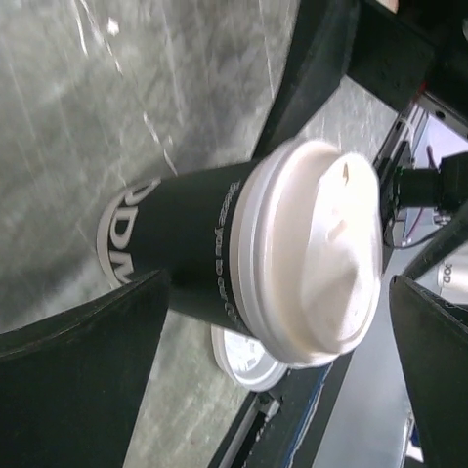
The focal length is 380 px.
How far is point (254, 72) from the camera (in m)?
0.290
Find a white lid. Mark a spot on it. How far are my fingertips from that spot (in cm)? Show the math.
Where the fingertips would meet: pixel (277, 282), depth ≈ 14.9 cm
White lid: pixel (315, 287), depth ≈ 13.4 cm
Ahead = object depth − fingertip depth = 13.4 − 14.9 = -1.5 cm
Right of the fingertips ≈ 1.4 cm
Down from the fingertips ≈ 0.0 cm
Distance = √(ahead² + right² + down²) = √((-1.5)² + 1.4² + 0.0²) = 2.1 cm
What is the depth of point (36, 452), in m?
0.076
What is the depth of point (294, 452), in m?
0.358
